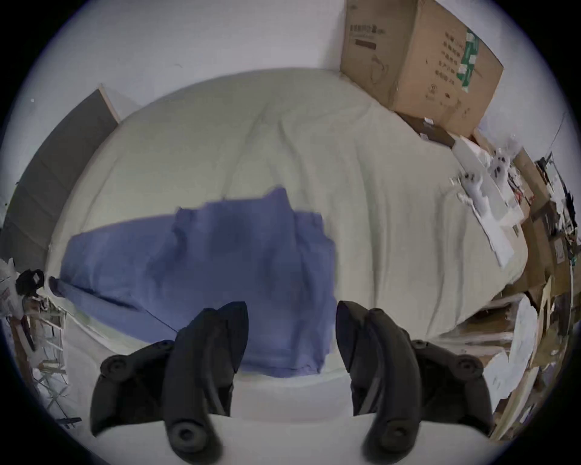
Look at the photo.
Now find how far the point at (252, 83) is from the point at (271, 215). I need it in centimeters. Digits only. 65
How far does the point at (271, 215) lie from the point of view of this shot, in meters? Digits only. 0.22
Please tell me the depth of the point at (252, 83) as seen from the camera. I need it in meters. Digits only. 0.51
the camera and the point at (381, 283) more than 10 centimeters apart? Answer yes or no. Yes
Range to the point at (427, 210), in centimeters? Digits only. 24
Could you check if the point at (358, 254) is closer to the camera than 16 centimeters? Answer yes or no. No
